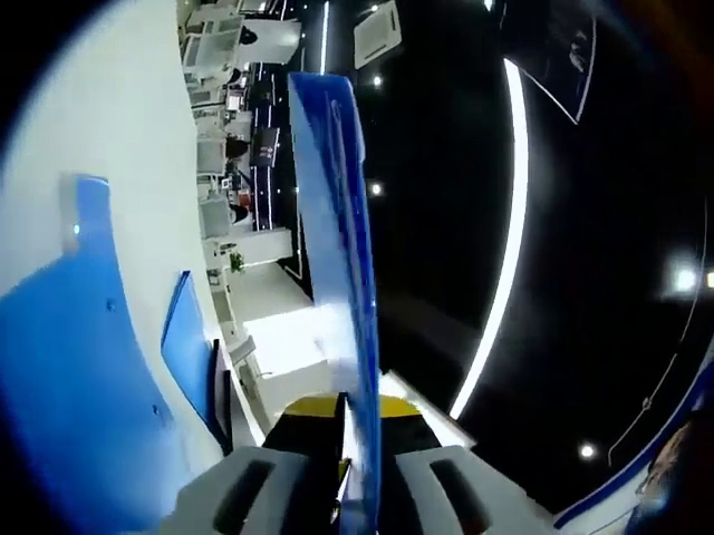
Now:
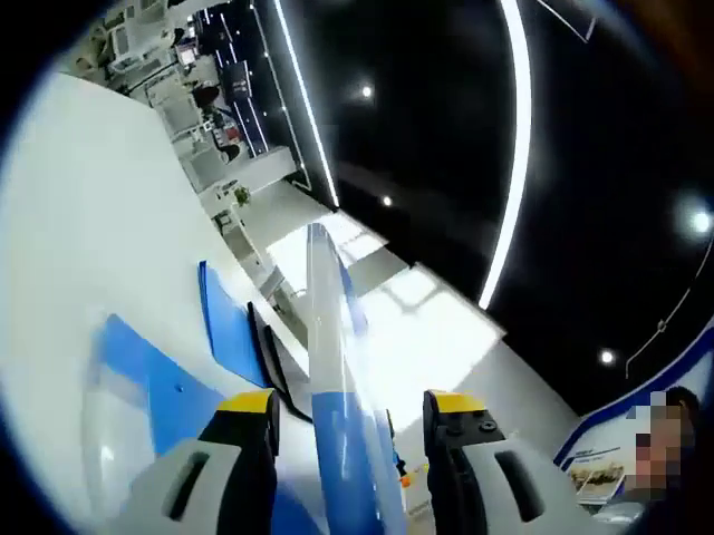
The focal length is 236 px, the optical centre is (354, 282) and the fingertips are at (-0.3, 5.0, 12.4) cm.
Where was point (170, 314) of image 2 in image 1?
[142, 268]
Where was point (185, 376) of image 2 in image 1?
[123, 304]
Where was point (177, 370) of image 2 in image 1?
[120, 292]
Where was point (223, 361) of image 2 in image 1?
[170, 365]
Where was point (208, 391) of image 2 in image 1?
[136, 355]
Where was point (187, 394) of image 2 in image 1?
[113, 317]
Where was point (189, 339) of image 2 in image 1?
[145, 298]
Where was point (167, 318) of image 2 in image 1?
[139, 266]
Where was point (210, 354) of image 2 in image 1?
[158, 339]
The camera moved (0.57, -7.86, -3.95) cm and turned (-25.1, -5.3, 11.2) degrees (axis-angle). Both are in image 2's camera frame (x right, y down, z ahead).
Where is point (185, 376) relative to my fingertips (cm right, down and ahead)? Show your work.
Match in image 1: (123, 304)
Lens distortion: large, but it has little effect on this depth
Without the rotation = (123, 304) rotated by (25.1, 5.3, -11.2) degrees = (157, 242)
Disparity in y = 242 - 376 = -134 px
Pixels from centre = 242 - 282 = -40 px
Depth = (focal length · move down - pixels from centre · move ahead) / disparity = (236 · (-7.86) - (-40) · (-3.95)) / (-134) = (-1854.96 - 158) / (-134) = -2012.96 / (-134) = 15.0 cm
Right of the camera ≈ -14.2 cm
Down from the camera ≈ 7.9 cm
Offset = (right, down, depth) - fingertips = (-14.2, 7.9, 15.0) - (-0.3, 5.0, 12.4) = (-13.9, 2.9, 2.6) cm
Is that point where the fingertips would close? no
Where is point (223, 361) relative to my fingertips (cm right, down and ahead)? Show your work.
Match in image 1: (170, 365)
Lens distortion: too large to triangulate
Depth by eye ≈ 29.1 cm
Right of the camera ≈ -18.9 cm
Down from the camera ≈ 11.5 cm
Offset = (right, down, depth) - fingertips = (-18.9, 11.5, 29.1) - (-0.3, 5.0, 12.4) = (-18.6, 6.5, 16.7) cm
Is that point where the fingertips would close? no
